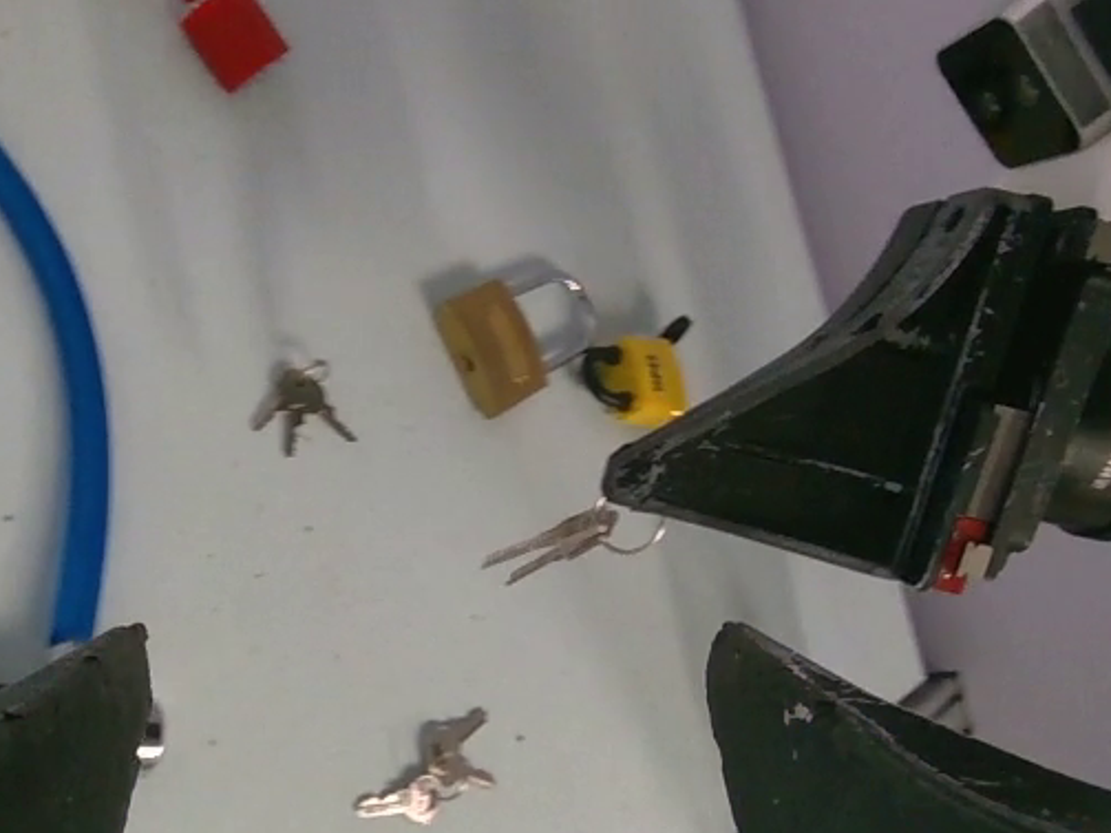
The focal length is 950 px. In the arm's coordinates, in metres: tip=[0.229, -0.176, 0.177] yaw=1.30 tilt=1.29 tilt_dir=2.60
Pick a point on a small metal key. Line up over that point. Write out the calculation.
Small metal key: pixel (294, 398)
Going straight down, the gripper lands at: (16, 732)
Offset right in the picture ~ 0.086 m
Offset up in the picture ~ 0.131 m
Picture right, in the arm's axes = (cos(yaw), sin(yaw)) = (cos(1.30), sin(1.30)) = (0.267, 0.964)
Picture up, in the arm's axes = (-sin(yaw), cos(yaw)) = (-0.964, 0.267)
Move = offset right * picture right + offset up * picture up = 0.086 * (0.267, 0.964) + 0.131 * (-0.964, 0.267) = (-0.103, 0.118) m
Goal = tip + move = (0.229, -0.176) + (-0.103, 0.118) = (0.126, -0.058) m
Distance to move = sqrt((-0.103)**2 + 0.118**2) = 0.157 m
Lined up before the move (within 0.02 m)? 0.157 >= 0.02, so no
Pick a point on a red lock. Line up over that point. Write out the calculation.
Red lock: pixel (217, 38)
Going straight down, the gripper lands at: (16, 732)
Offset right in the picture ~ 0.033 m
Offset up in the picture ~ 0.257 m
Picture right, in the arm's axes = (cos(yaw), sin(yaw)) = (cos(1.30), sin(1.30)) = (0.267, 0.964)
Picture up, in the arm's axes = (-sin(yaw), cos(yaw)) = (-0.964, 0.267)
Move = offset right * picture right + offset up * picture up = 0.033 * (0.267, 0.964) + 0.257 * (-0.964, 0.267) = (-0.239, 0.100) m
Goal = tip + move = (0.229, -0.176) + (-0.239, 0.100) = (-0.010, -0.076) m
Distance to move = sqrt((-0.239)**2 + 0.100**2) = 0.259 m
Lined up before the move (within 0.02 m)? 0.259 >= 0.02, so no
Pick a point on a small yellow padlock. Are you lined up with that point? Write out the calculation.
Small yellow padlock: pixel (632, 370)
Going straight down, the gripper lands at: (16, 732)
Offset right in the picture ~ 0.282 m
Offset up in the picture ~ 0.204 m
Picture right, in the arm's axes = (cos(yaw), sin(yaw)) = (cos(1.30), sin(1.30)) = (0.267, 0.964)
Picture up, in the arm's axes = (-sin(yaw), cos(yaw)) = (-0.964, 0.267)
Move = offset right * picture right + offset up * picture up = 0.282 * (0.267, 0.964) + 0.204 * (-0.964, 0.267) = (-0.121, 0.326) m
Goal = tip + move = (0.229, -0.176) + (-0.121, 0.326) = (0.108, 0.150) m
Distance to move = sqrt((-0.121)**2 + 0.326**2) = 0.348 m
Lined up (within 0.02 m)? 0.348 >= 0.02, so no
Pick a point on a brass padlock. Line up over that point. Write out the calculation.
Brass padlock: pixel (502, 359)
Going straight down, the gripper lands at: (16, 732)
Offset right in the picture ~ 0.188 m
Offset up in the picture ~ 0.179 m
Picture right, in the arm's axes = (cos(yaw), sin(yaw)) = (cos(1.30), sin(1.30)) = (0.267, 0.964)
Picture up, in the arm's axes = (-sin(yaw), cos(yaw)) = (-0.964, 0.267)
Move = offset right * picture right + offset up * picture up = 0.188 * (0.267, 0.964) + 0.179 * (-0.964, 0.267) = (-0.122, 0.229) m
Goal = tip + move = (0.229, -0.176) + (-0.122, 0.229) = (0.107, 0.053) m
Distance to move = sqrt((-0.122)**2 + 0.229**2) = 0.259 m
Lined up before the move (within 0.02 m)? 0.259 >= 0.02, so no
